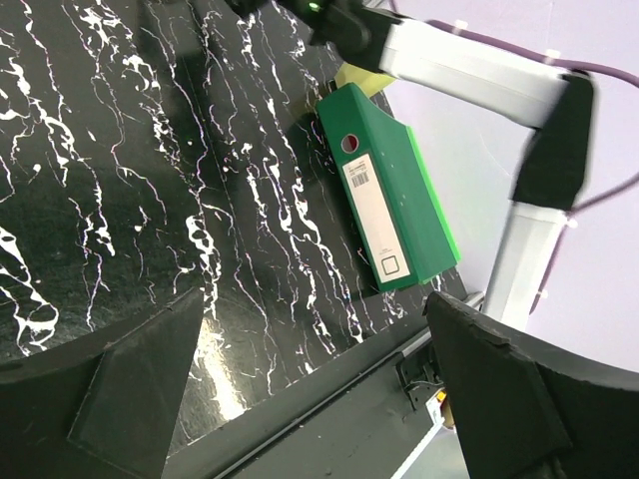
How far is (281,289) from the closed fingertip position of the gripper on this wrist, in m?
0.313

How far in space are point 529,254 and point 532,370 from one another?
1.346 feet

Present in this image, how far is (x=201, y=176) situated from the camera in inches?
16.95

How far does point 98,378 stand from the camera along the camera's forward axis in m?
0.078

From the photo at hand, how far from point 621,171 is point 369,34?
0.560 m

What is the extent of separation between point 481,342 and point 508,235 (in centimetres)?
38.7

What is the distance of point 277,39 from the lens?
630 mm

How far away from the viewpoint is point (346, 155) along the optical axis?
0.594m

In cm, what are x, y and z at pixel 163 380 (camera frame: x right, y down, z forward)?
(-4.5, 3.9, 11.0)

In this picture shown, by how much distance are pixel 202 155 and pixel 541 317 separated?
0.739m

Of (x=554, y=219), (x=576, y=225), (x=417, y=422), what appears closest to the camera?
(x=554, y=219)

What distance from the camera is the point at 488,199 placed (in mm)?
823

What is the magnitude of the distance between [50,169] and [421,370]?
52.3 centimetres

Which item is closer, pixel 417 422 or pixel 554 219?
pixel 554 219

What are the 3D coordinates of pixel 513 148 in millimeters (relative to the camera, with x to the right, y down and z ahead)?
(389, -192, 780)

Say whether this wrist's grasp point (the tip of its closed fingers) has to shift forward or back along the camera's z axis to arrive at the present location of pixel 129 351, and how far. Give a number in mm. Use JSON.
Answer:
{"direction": "back", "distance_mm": 58}

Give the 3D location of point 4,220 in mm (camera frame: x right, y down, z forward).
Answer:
(-237, -17, 288)

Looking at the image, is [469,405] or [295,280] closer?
[469,405]

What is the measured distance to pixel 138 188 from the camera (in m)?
0.372

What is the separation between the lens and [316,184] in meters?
0.572

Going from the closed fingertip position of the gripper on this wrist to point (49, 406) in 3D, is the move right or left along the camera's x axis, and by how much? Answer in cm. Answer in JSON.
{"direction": "left", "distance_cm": 4.4}

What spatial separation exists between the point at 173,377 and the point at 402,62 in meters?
0.399

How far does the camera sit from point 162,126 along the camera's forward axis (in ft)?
1.364

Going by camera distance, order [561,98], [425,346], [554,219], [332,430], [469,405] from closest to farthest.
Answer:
1. [469,405]
2. [561,98]
3. [554,219]
4. [332,430]
5. [425,346]

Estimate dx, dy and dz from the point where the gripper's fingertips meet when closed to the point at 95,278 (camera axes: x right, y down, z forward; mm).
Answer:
(-184, 10, 169)

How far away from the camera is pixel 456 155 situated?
0.850 metres

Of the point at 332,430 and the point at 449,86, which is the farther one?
the point at 332,430
